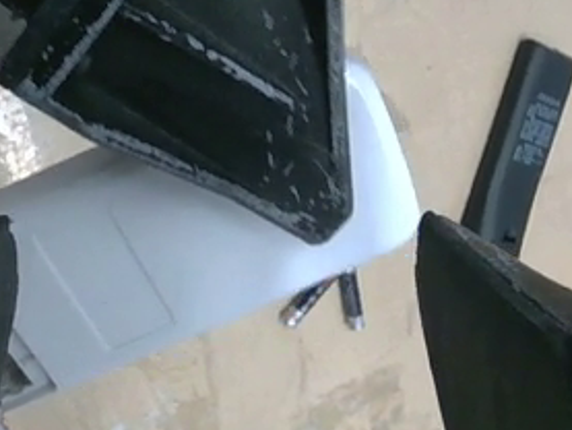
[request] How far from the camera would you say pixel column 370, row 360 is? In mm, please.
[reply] Around 506 mm.
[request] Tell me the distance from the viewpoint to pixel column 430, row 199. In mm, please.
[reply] Around 497 mm.
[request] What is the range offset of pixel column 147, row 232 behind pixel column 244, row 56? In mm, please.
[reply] Around 28 mm.
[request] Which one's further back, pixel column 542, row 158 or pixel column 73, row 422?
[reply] Pixel column 542, row 158.
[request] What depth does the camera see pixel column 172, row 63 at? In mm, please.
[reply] Around 150 mm.
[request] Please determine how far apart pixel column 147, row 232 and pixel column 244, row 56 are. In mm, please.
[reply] Around 50 mm.
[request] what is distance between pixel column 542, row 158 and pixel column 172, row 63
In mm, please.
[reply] Around 409 mm.
